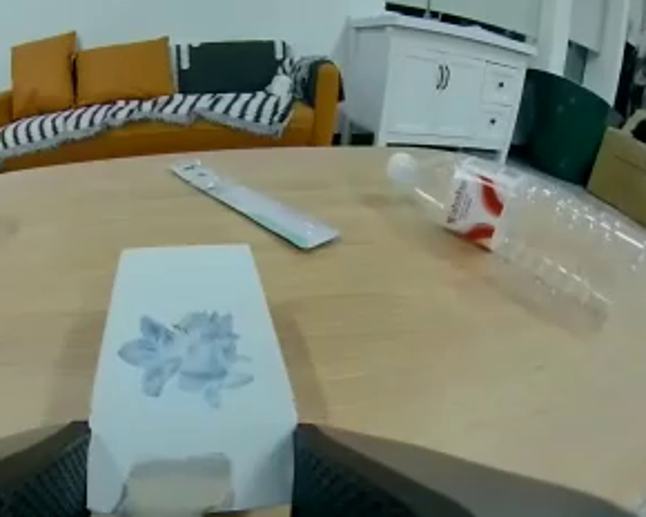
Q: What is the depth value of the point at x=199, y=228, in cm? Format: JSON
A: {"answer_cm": 26.6}
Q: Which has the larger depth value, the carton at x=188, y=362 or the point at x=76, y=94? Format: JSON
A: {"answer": "point at x=76, y=94"}
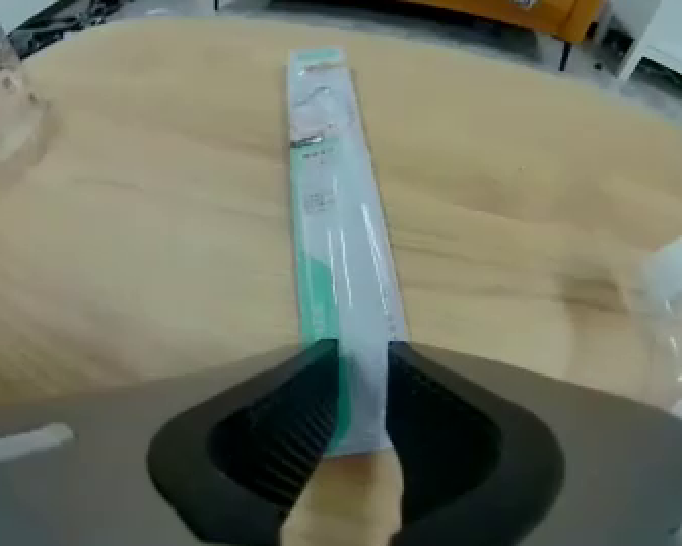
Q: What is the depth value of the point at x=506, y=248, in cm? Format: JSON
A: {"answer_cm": 13.5}
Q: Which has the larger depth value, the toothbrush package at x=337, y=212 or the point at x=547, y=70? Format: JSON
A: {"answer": "point at x=547, y=70"}
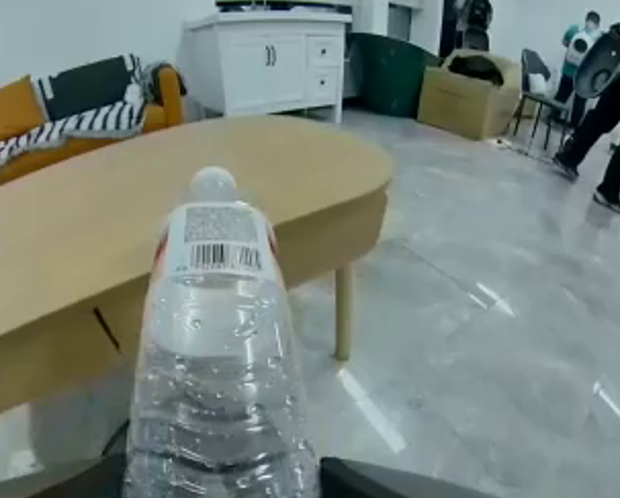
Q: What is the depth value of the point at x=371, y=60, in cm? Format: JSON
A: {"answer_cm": 251.6}
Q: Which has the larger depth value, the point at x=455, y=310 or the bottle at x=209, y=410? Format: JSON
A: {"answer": "point at x=455, y=310"}
